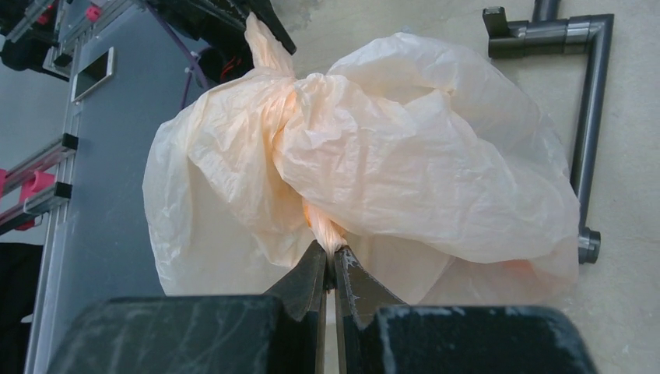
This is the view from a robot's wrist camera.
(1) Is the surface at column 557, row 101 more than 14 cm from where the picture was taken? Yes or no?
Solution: Yes
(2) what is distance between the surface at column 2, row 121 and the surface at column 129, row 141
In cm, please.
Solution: 211.7
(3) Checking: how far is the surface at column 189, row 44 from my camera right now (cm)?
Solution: 57.9
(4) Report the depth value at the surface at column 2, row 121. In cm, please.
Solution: 196.0
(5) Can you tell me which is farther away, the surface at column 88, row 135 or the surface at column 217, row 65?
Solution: surface at column 88, row 135
